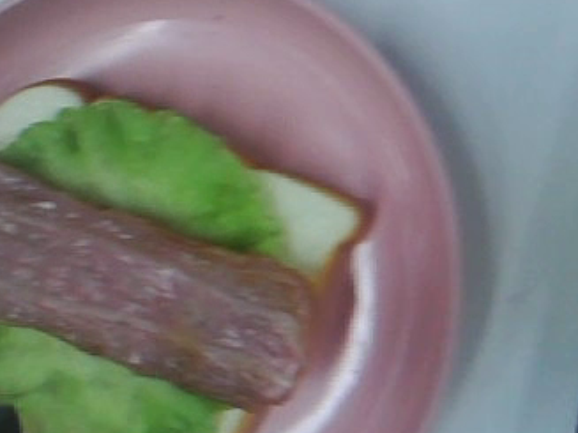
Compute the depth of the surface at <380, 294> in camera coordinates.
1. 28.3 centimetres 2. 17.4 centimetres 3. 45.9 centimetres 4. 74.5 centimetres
1
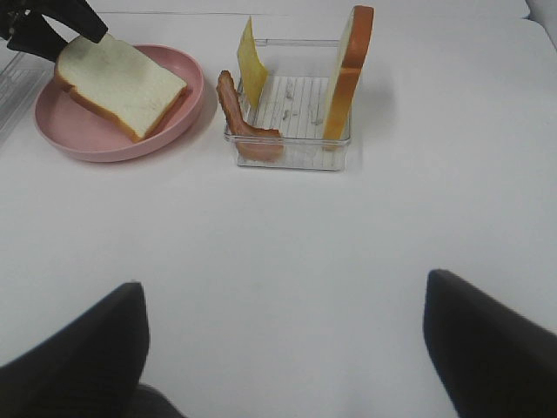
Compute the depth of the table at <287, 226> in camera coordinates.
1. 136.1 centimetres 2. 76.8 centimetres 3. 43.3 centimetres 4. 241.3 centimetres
3
